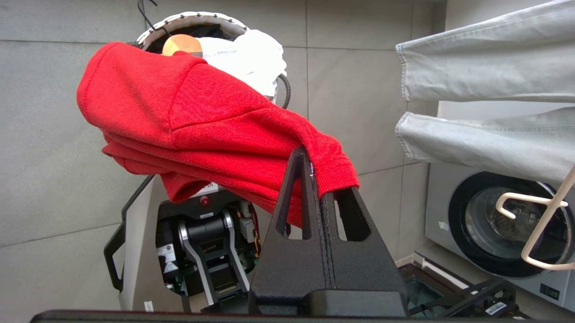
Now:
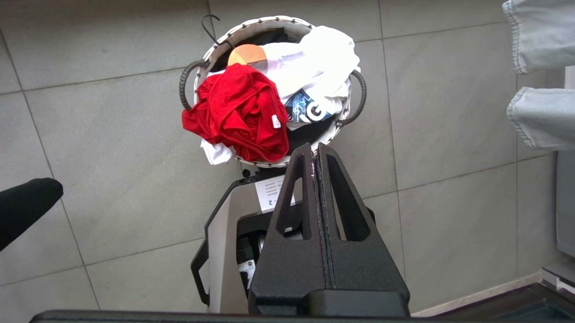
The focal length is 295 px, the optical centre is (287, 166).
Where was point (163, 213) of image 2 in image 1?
[71, 197]
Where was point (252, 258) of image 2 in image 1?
[171, 242]
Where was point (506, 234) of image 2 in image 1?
[392, 224]
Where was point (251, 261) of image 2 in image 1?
[170, 245]
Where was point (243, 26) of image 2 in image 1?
[181, 16]
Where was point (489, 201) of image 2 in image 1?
[381, 196]
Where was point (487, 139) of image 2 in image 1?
[383, 145]
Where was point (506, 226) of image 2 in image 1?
[392, 218]
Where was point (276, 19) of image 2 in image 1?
[215, 15]
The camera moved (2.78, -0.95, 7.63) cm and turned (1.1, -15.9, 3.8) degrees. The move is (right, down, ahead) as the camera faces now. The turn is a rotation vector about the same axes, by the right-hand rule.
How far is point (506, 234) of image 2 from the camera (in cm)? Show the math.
Match in image 1: (392, 224)
Lens distortion: small
Without the rotation = (392, 224) rotated by (-1.1, 15.9, -3.8) degrees = (503, 228)
Shift in y = 228 - 234 = -6 px, too small to triangulate
Depth by eye ≈ 144.7 cm
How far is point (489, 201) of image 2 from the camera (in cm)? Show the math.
Match in image 1: (381, 196)
Lens distortion: small
Without the rotation = (381, 196) rotated by (-1.1, 15.9, -3.8) degrees = (485, 196)
Shift in y = 196 - 201 = -5 px, too small to triangulate
Depth by eye ≈ 137.6 cm
